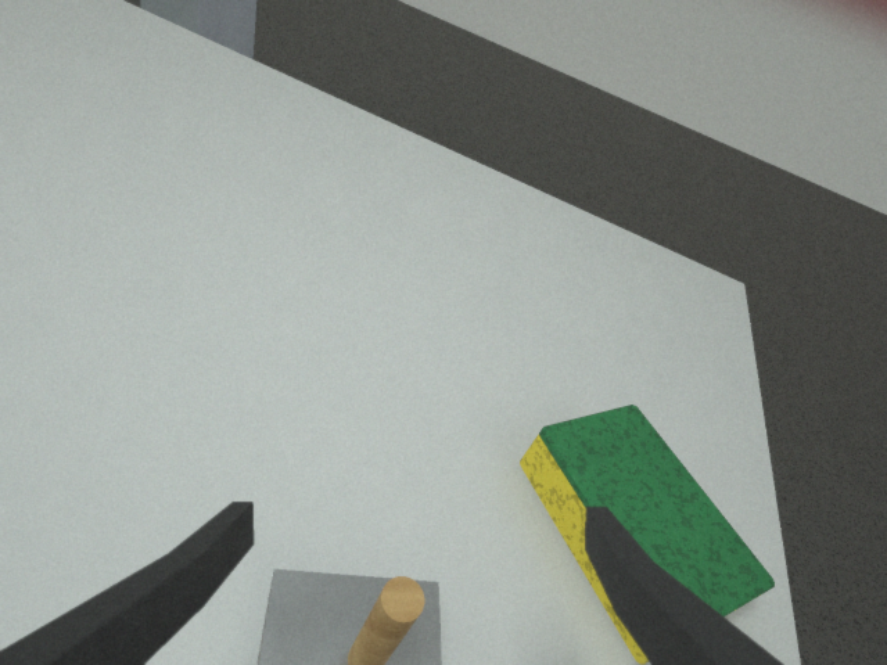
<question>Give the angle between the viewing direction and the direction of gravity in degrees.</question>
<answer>49 degrees.</answer>
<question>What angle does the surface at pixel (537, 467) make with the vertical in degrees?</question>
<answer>0 degrees.</answer>
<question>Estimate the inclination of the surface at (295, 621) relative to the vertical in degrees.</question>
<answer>90 degrees.</answer>
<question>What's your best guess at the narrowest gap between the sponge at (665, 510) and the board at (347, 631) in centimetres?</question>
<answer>7.8 cm.</answer>
